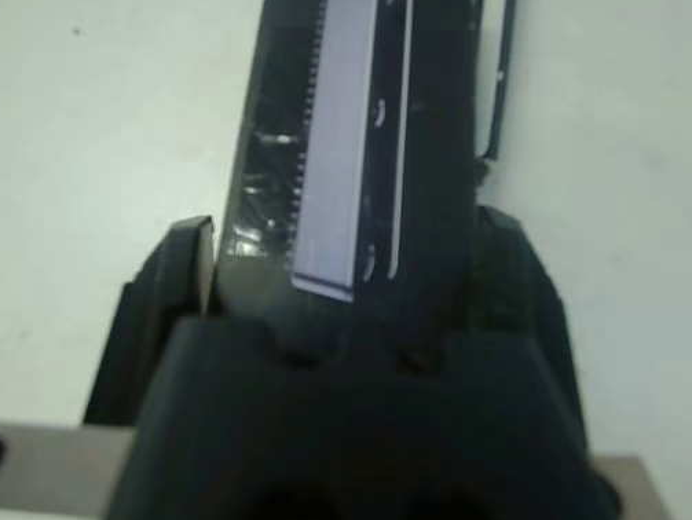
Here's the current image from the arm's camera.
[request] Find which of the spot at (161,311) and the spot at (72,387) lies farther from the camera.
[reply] the spot at (72,387)
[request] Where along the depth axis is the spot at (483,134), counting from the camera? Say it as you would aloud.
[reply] twelve centimetres
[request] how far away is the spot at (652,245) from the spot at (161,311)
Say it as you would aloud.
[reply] fourteen centimetres
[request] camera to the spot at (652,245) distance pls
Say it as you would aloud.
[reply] thirteen centimetres
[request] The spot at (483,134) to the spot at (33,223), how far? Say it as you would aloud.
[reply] sixteen centimetres
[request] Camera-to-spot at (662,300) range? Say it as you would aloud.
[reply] thirteen centimetres
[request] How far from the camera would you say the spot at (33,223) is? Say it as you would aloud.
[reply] fourteen centimetres
